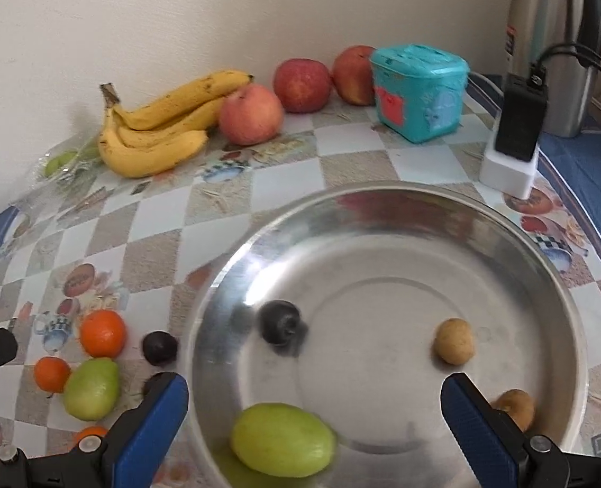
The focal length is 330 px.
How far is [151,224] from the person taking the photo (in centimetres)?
30.3

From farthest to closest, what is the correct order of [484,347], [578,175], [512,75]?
[578,175]
[512,75]
[484,347]

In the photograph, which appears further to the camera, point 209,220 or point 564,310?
point 209,220

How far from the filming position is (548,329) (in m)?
0.147

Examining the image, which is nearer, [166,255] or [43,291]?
[166,255]

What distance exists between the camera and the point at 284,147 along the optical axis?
0.340 meters

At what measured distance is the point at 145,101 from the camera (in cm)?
43.6

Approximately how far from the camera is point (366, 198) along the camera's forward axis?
228 mm

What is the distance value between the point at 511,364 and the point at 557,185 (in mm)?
201

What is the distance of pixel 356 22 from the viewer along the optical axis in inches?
14.72

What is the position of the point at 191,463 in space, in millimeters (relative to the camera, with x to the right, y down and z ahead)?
(-69, 132, 157)

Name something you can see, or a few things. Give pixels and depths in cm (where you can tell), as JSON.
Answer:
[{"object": "steel bowl", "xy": [562, 303], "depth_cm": 14.2}, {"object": "green mango", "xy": [283, 440], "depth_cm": 12.9}, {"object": "dark plum", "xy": [280, 321], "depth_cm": 18.7}, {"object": "steel flask", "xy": [555, 27]}]

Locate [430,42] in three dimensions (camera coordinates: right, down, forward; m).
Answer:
(0.185, -0.308, 0.387)

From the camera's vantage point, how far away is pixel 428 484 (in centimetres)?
12.6

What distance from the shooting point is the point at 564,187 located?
237 mm

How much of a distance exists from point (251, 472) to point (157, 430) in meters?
0.088

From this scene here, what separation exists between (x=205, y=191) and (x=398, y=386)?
0.252 meters

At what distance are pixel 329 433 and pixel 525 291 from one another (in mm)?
149
